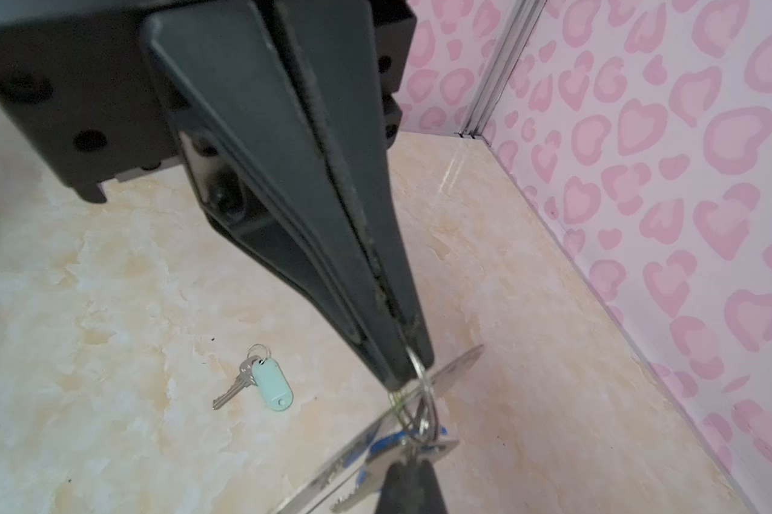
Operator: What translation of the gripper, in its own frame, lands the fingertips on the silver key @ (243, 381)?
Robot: Left 143 mm, down 160 mm, forward 203 mm.
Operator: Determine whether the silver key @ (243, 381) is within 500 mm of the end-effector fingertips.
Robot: Yes.
